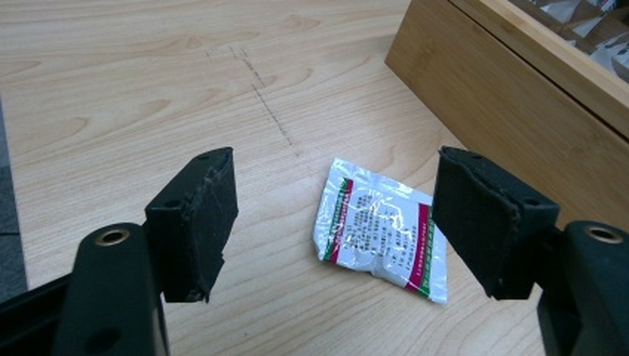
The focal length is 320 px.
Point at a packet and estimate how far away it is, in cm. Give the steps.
Position in the image: (379, 236)
Edges: (321, 206), (445, 251)
Size in pixels = √((445 - 321)² + (251 - 206)²) = 132 px
Physical size ≈ 7.9 cm
Distance from the camera = focal length · physical size / size in pixels = 320 · 7.9 / 132 = 19.2 cm
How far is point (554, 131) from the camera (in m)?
0.19
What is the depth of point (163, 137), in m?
0.20
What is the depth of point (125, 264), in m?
0.06
